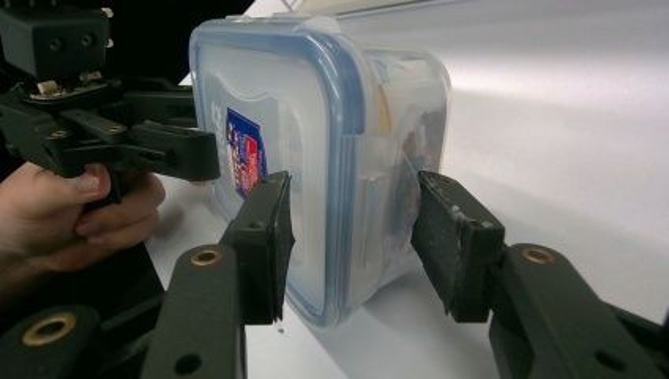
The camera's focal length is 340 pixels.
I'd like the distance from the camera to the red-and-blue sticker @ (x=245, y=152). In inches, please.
5.8in
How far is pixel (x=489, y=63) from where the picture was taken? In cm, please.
17.8cm
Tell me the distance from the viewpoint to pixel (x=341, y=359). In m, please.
0.140m
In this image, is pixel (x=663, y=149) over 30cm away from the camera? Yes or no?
No
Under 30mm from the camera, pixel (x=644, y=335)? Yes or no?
No
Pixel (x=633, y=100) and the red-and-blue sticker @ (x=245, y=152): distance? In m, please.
0.151m
